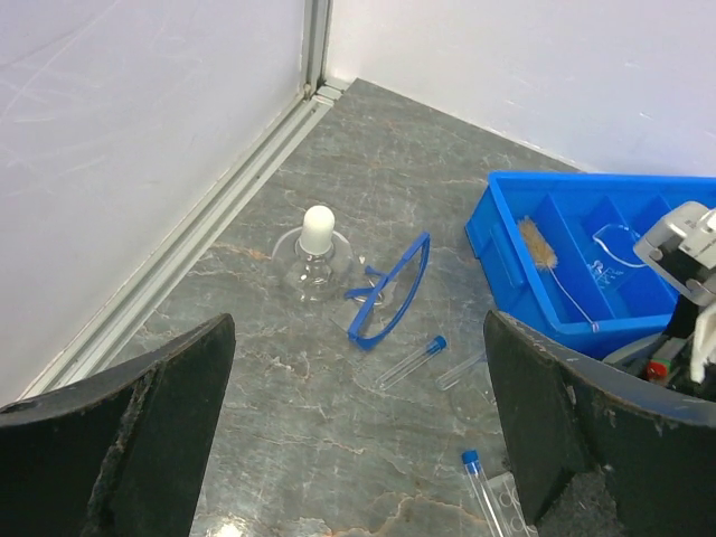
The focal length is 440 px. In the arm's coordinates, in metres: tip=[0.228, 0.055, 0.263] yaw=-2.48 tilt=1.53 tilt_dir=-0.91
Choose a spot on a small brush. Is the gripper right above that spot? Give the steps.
Small brush: at (543, 256)
Where the gripper would land: (305, 483)
Offset right in the image ≈ 0.238 m
Offset up in the image ≈ 0.228 m
Image right, in the arm's axes = (cos(yaw), sin(yaw)) = (cos(-2.48), sin(-2.48)) = (-0.789, -0.614)
Image up, in the arm's axes = (-sin(yaw), cos(yaw)) = (0.614, -0.789)
Move = offset right × image right + offset up × image up = 0.238 × (-0.789, -0.614) + 0.228 × (0.614, -0.789) = (-0.048, -0.326) m
New position = tip + move = (0.228, 0.055) + (-0.048, -0.326) = (0.180, -0.271) m
Length of the move = √((-0.048)² + (-0.326)²) = 0.330 m
Lined up (within 0.02 m)? 0.330 ≥ 0.02, so no
